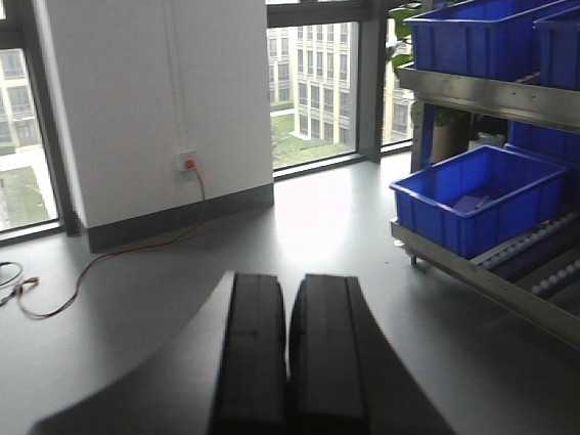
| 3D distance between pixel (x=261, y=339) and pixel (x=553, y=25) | 1.40 metres |
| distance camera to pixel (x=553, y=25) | 1.24 metres |
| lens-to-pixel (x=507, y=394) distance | 1.37 metres |
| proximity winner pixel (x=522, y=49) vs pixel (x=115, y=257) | Pixel (x=522, y=49) |
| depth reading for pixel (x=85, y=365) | 1.51 metres |
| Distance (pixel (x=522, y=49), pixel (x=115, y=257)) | 1.65 metres |
